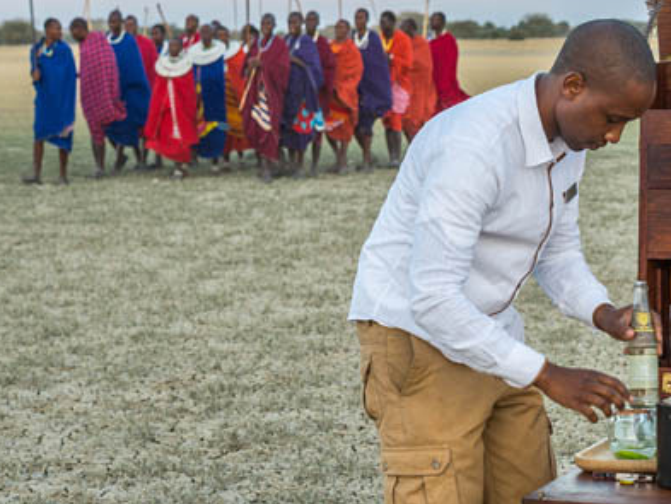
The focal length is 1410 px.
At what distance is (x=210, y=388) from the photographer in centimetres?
686

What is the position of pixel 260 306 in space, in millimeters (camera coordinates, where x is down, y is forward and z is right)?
(344, 8971, -472)

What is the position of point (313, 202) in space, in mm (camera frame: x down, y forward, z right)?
(-493, 14110, -220)

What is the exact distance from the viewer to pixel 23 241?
11836mm

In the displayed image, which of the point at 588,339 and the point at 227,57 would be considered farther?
the point at 227,57

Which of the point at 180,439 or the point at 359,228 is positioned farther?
the point at 359,228

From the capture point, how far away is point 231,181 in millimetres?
16292

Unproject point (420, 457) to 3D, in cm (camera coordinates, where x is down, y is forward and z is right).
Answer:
(43, 297, 18)

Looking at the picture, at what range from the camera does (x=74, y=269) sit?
10507 millimetres

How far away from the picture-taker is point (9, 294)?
376 inches

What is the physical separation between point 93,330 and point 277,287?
63.6 inches

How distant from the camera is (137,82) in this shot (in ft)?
56.1

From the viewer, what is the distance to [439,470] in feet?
9.70

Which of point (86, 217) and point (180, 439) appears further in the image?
point (86, 217)

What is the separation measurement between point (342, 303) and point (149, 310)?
1210mm

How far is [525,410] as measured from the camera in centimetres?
318

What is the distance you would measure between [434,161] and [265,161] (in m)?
13.7

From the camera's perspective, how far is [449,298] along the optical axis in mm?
2729

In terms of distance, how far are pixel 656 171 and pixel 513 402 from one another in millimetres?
673

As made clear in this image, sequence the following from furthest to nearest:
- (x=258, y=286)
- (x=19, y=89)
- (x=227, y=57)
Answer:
(x=19, y=89) → (x=227, y=57) → (x=258, y=286)

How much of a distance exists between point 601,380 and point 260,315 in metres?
5.99

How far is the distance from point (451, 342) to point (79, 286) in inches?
288

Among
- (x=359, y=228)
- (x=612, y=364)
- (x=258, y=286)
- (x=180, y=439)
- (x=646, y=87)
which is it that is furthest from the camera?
(x=359, y=228)
